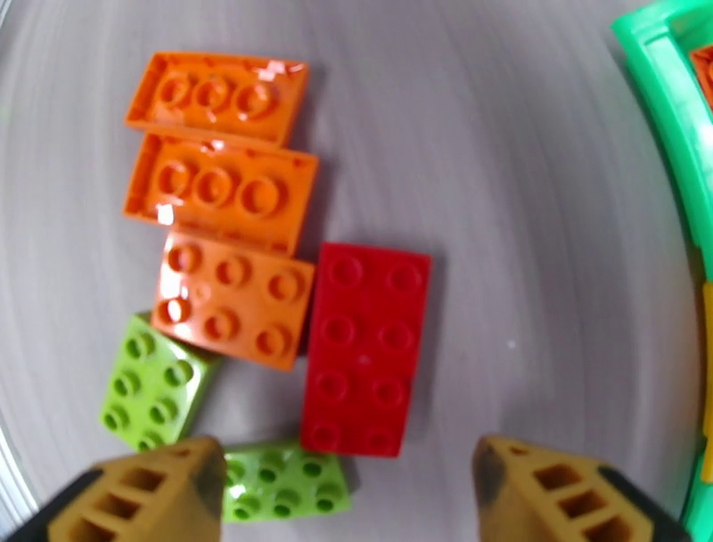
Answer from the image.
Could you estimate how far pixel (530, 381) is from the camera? 127 millimetres
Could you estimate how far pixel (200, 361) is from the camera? 108 millimetres
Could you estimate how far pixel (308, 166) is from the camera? 113 millimetres
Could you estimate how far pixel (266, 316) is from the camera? 107 millimetres
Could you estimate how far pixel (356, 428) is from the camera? 107 millimetres
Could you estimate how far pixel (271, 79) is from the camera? 113 millimetres
